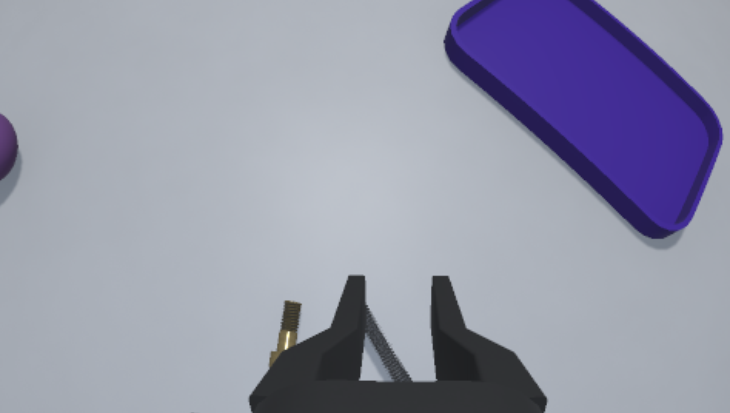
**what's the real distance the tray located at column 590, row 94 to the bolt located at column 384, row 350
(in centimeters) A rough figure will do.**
They're about 20 cm apart.

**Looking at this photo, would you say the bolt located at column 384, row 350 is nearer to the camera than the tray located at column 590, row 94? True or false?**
true

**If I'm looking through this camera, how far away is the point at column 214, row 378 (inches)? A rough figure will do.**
Depth: 7 in.

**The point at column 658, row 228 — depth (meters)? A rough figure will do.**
Depth: 0.22 m.

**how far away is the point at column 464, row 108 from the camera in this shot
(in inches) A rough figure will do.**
Around 10 in.

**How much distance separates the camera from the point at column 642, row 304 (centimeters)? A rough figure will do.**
Its depth is about 21 cm.

